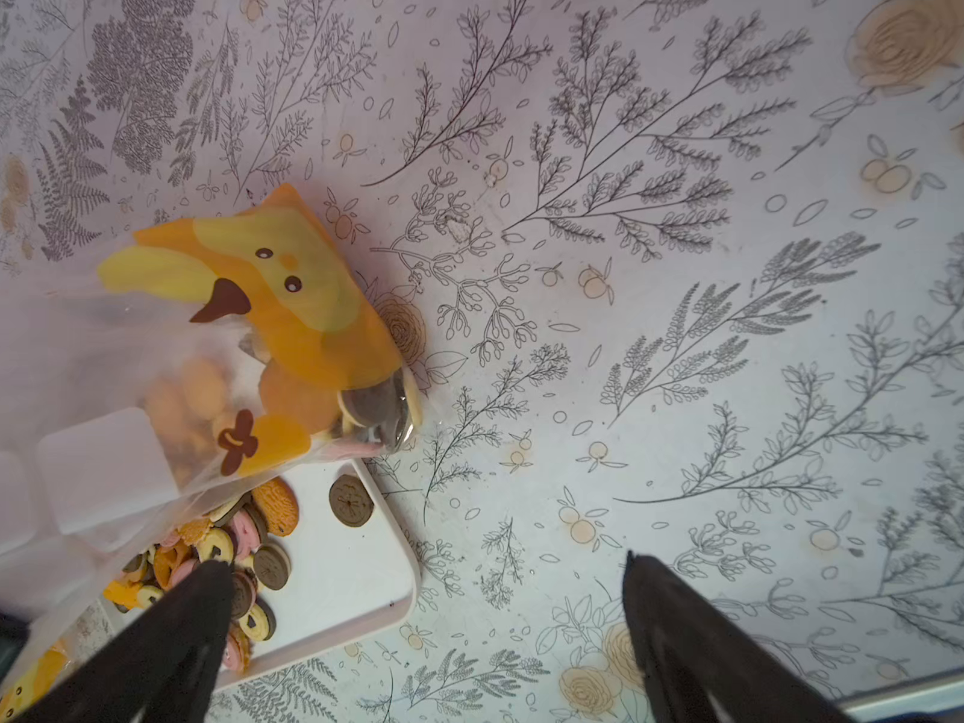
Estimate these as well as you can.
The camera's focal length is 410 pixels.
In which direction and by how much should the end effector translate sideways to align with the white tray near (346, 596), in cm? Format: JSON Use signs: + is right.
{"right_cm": -5.7}
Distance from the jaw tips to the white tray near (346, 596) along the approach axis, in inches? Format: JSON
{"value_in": 4.7}
